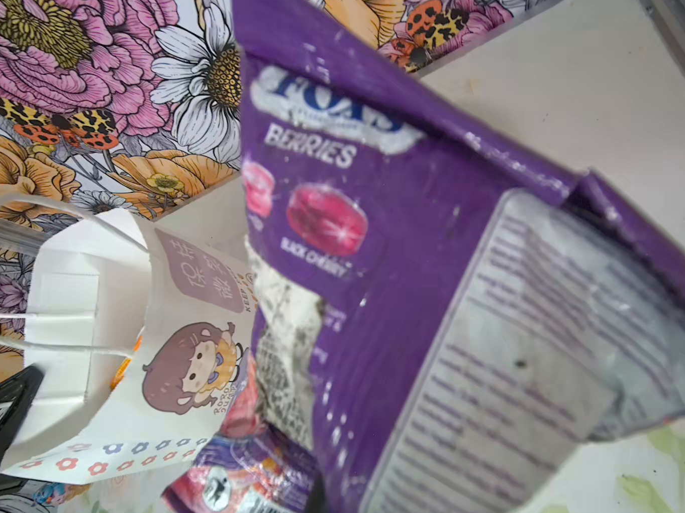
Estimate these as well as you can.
The point at [83, 290] lies at roughly 13.8 in from the camera.
Out of the point at [106, 203] and the point at [154, 452], closest to the camera is the point at [154, 452].
The distance between the lens and the point at [135, 236] is 11.0 in.
Measured from the camera, the point at [334, 60] is 2.9 in away.
The scene depth at the point at [329, 158] is 2.9 in.
